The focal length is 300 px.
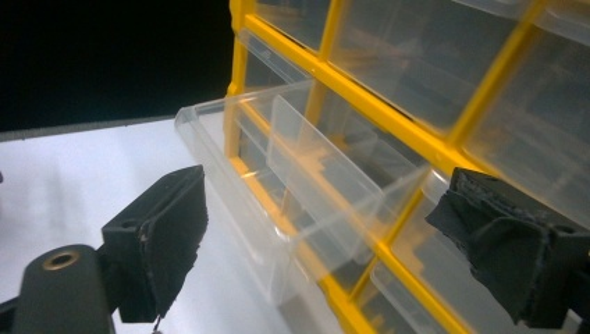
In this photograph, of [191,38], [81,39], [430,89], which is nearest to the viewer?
[430,89]

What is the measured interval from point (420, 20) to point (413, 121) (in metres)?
0.060

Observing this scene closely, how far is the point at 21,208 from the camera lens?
33.4cm

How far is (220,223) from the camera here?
0.368m

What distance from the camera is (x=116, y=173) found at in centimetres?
39.7

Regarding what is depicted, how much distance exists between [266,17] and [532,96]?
237mm

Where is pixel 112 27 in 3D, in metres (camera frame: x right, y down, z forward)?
(-0.310, -0.237, 0.510)

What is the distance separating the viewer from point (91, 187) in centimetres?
37.3

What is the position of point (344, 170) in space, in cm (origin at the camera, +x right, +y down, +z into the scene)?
(3.3, 0.3, 20.0)

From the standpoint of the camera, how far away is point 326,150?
0.208 metres

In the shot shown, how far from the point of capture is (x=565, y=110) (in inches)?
5.26

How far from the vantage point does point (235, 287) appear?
311 mm

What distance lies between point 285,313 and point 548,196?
242 millimetres

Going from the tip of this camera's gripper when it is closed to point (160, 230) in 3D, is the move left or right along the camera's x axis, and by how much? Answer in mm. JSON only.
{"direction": "left", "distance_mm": 38}

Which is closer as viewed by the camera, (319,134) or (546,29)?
(546,29)

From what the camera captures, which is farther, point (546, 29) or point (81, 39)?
point (81, 39)

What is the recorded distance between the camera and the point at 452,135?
174 mm

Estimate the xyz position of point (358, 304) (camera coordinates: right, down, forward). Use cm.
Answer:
(6.1, 13.1, 28.7)

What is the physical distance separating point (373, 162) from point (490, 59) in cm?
10.2

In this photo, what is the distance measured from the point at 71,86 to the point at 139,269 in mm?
571

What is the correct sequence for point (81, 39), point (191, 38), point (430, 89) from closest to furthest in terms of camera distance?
point (430, 89), point (81, 39), point (191, 38)

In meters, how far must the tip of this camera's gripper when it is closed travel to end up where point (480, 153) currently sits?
0.109

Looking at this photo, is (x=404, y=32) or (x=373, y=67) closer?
(x=404, y=32)

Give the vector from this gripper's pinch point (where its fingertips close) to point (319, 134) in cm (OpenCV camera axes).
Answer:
(0.8, -2.9, 9.7)

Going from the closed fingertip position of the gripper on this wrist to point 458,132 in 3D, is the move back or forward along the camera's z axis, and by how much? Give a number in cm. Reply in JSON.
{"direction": "forward", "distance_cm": 5.8}

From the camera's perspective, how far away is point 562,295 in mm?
63
